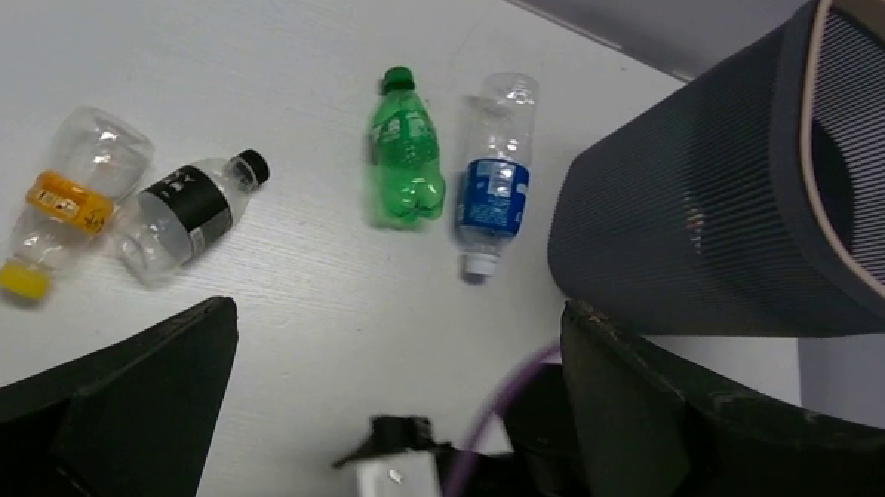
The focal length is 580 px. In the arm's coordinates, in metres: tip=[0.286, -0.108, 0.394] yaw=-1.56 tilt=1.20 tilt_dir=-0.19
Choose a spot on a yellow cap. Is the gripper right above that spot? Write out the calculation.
Yellow cap: pixel (22, 279)
Where the gripper would land: (208, 376)
Gap right in the image ≈ -0.136 m
Gap up in the image ≈ 0.062 m
Image right, in the arm's axes = (cos(yaw), sin(yaw)) = (cos(-1.56), sin(-1.56)) = (0.011, -1.000)
Image up, in the arm's axes = (-sin(yaw), cos(yaw)) = (1.000, 0.011)
Move = gap right × image right + gap up × image up = -0.136 × (0.011, -1.000) + 0.062 × (1.000, 0.011) = (0.061, 0.137) m
Goal = tip + move = (0.286, -0.108) + (0.061, 0.137) = (0.347, 0.029) m
Length of the move = √(0.061² + 0.137²) = 0.150 m
Lined up (within 0.02 m)? 0.150 ≥ 0.02, so no
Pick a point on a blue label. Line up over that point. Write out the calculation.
Blue label: pixel (495, 180)
Where the gripper would land: (208, 376)
Gap right in the image ≈ 0.242 m
Gap up in the image ≈ 0.189 m
Image right, in the arm's axes = (cos(yaw), sin(yaw)) = (cos(-1.56), sin(-1.56)) = (0.011, -1.000)
Image up, in the arm's axes = (-sin(yaw), cos(yaw)) = (1.000, 0.011)
Move = gap right × image right + gap up × image up = 0.242 × (0.011, -1.000) + 0.189 × (1.000, 0.011) = (0.192, -0.240) m
Goal = tip + move = (0.286, -0.108) + (0.192, -0.240) = (0.478, -0.348) m
Length of the move = √(0.192² + (-0.240)²) = 0.307 m
Lined up before moving (within 0.02 m)? 0.307 ≥ 0.02, so no
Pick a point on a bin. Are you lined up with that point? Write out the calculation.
Bin: pixel (725, 224)
Where the gripper would land: (208, 376)
Gap right in the image ≈ 0.331 m
Gap up in the image ≈ 0.107 m
Image right, in the arm's axes = (cos(yaw), sin(yaw)) = (cos(-1.56), sin(-1.56)) = (0.011, -1.000)
Image up, in the arm's axes = (-sin(yaw), cos(yaw)) = (1.000, 0.011)
Move = gap right × image right + gap up × image up = 0.331 × (0.011, -1.000) + 0.107 × (1.000, 0.011) = (0.111, -0.330) m
Goal = tip + move = (0.286, -0.108) + (0.111, -0.330) = (0.397, -0.438) m
Length of the move = √(0.111² + (-0.330)²) = 0.348 m
Lined up (within 0.02 m)? 0.348 ≥ 0.02, so no
